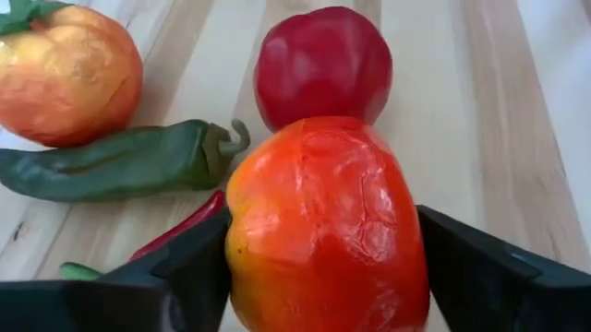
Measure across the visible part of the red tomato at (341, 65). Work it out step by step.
True span ≈ 6.1 cm
Edges: (255, 73), (390, 62)
Span in pixels = √((390 - 255)² + (73 - 62)²) = 135 px
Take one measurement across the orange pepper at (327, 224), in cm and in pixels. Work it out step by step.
True span ≈ 4.8 cm
Edges: (232, 224), (418, 224)
Span in pixels = 418 - 232 = 186 px
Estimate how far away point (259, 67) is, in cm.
13.7
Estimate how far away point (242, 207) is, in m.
0.080
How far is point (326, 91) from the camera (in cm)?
12.3
